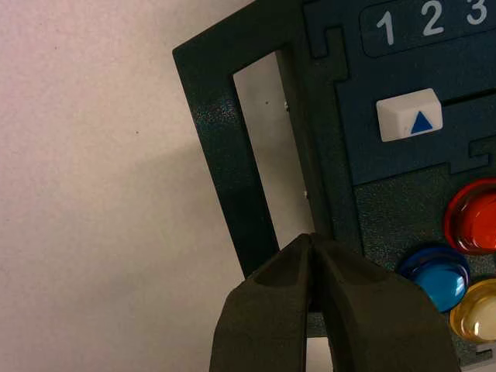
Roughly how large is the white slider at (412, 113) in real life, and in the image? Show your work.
True size: about 2.0 cm
Opposite edges: (378, 122), (441, 107)
Apparent size = sqrt((441 - 378)^2 + (122 - 107)^2) = 65 px
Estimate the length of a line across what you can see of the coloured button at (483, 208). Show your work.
True size: about 2.9 cm
Opposite edges: (483, 178), (483, 253)
Apparent size = 253 - 178 = 75 px
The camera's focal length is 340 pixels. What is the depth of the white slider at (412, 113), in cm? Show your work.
Distance = focal length * true size / apparent size = 340 * 2.0 / 65 = 10.5 cm
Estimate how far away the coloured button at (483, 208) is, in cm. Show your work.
Distance = focal length * true size / apparent size = 340 * 2.9 / 75 = 13.1 cm
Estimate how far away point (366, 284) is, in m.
0.089
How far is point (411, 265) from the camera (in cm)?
13.3
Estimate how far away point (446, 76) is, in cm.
11.1
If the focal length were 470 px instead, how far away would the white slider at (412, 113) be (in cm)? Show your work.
Distance = focal length * true size / apparent size = 470 * 2.0 / 65 = 14.5 cm
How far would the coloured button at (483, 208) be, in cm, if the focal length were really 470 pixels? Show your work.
Distance = focal length * true size / apparent size = 470 * 2.9 / 75 = 18.2 cm
